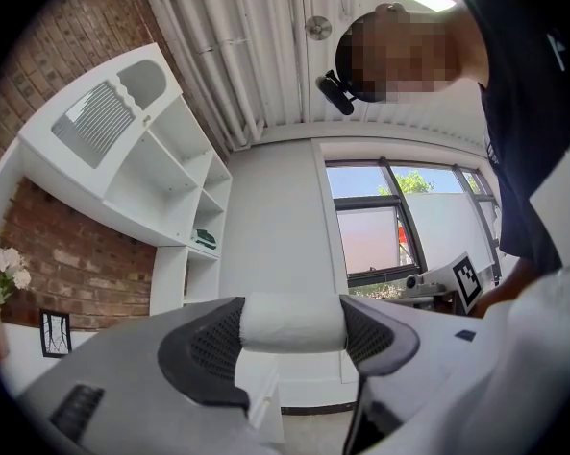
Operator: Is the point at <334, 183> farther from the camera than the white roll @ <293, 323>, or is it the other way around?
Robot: The point at <334, 183>.
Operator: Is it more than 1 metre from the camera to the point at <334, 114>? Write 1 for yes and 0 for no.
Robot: 1
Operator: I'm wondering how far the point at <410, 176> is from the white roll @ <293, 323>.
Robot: Roughly 2.48 metres.
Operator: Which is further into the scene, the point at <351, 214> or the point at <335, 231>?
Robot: The point at <351, 214>.
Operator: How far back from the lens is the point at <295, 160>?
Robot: Roughly 1.54 metres.
